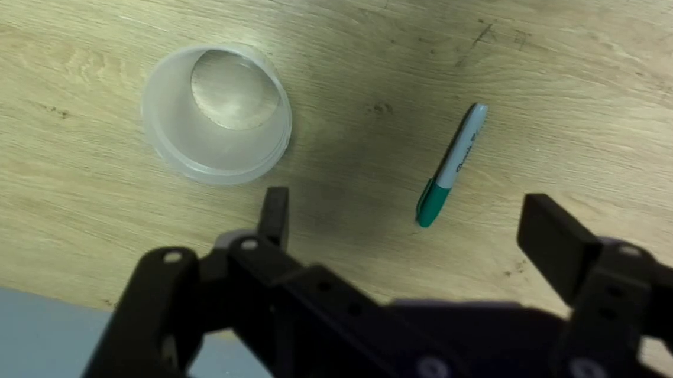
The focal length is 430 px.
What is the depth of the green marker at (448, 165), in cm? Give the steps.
Actual span ≈ 13.8 cm
Edge pixels: (419, 225), (480, 103)
Apparent span = √((480 − 419)² + (225 − 103)²) = 136 px
Distance = focal length × actual span ÷ apparent span = 430 × 13.8 ÷ 136 = 43.6 cm
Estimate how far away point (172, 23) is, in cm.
38.2
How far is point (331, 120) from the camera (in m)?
0.419
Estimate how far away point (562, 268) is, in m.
0.131
